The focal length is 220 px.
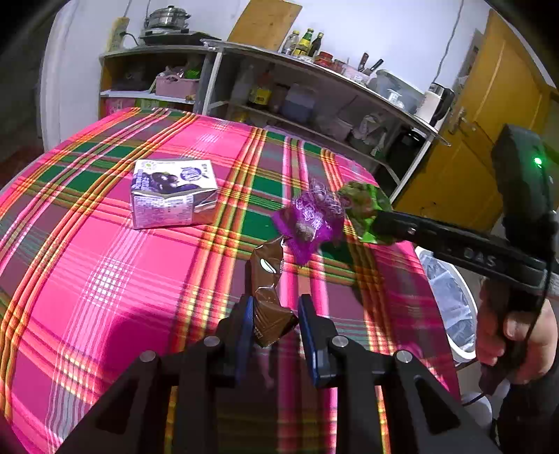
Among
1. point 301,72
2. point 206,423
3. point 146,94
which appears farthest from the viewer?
point 301,72

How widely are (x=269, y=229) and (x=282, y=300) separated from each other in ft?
0.23

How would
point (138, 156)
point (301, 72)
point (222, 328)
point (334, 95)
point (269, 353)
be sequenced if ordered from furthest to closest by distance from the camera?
1. point (334, 95)
2. point (301, 72)
3. point (138, 156)
4. point (269, 353)
5. point (222, 328)

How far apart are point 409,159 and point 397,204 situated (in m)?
0.28

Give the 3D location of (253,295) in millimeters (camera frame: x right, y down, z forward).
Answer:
(-14, 29, 120)

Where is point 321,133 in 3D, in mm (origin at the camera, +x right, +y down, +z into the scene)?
(237, -598, 1034)

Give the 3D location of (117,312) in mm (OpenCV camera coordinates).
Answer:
(-99, 42, 101)

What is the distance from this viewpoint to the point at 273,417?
0.09m

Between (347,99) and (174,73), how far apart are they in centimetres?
96.6

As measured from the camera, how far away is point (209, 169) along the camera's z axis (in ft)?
0.55

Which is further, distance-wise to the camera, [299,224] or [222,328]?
[299,224]

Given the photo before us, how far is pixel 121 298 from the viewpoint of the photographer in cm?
10.8

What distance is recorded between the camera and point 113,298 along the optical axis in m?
0.11

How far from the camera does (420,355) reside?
0.15 metres

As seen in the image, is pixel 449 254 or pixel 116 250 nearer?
pixel 449 254

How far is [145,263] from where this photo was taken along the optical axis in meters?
0.13

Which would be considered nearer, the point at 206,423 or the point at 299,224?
the point at 206,423

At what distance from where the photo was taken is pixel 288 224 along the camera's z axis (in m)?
0.18

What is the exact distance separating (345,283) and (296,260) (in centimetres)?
4.8

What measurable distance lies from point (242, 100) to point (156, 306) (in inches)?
47.51

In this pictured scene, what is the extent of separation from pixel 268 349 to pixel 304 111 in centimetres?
118.2

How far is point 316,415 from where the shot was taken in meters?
0.10

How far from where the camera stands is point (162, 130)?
0.923ft
